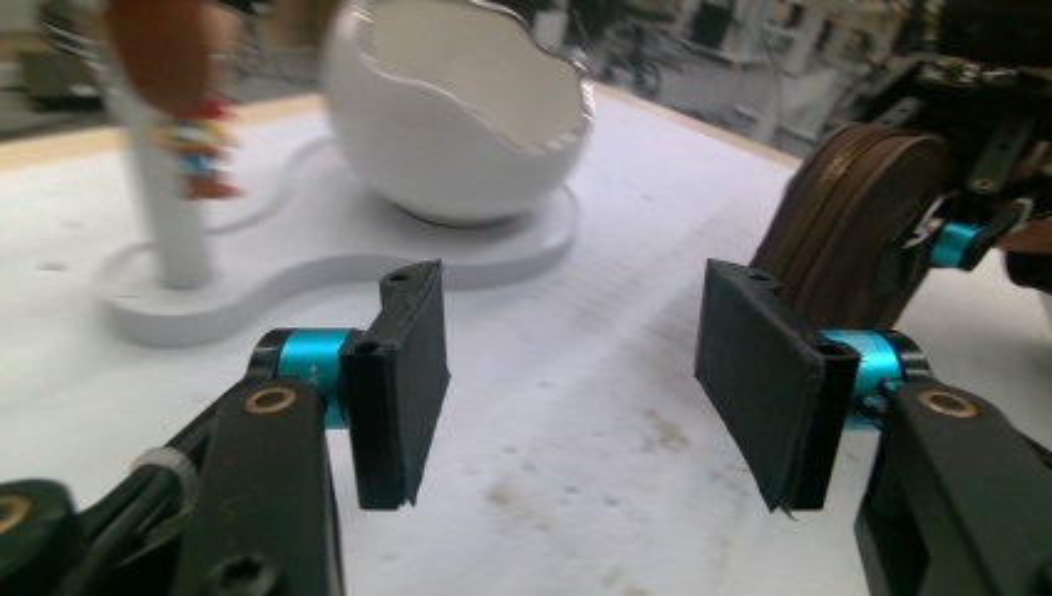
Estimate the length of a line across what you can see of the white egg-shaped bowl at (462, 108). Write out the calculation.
Physical span ~ 12.9 cm
Edges: (328, 112), (591, 112)
Apparent span = 591 - 328 = 263 px
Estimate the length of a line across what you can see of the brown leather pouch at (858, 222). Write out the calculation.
Physical span ~ 4.5 cm
Edges: (787, 188), (903, 244)
Apparent span = sqrt((903 - 787)**2 + (244 - 188)**2) = 129 px
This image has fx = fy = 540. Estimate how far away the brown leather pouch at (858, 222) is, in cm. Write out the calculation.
Distance from the camera = focal length * physical span / apparent span = 540 * 4.5 / 129 = 18.8 cm
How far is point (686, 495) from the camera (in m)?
0.191
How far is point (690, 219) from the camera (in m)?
0.378
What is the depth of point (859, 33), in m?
2.658
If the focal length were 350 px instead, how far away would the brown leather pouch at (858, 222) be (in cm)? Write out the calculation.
Distance from the camera = focal length * physical span / apparent span = 350 * 4.5 / 129 = 12.2 cm
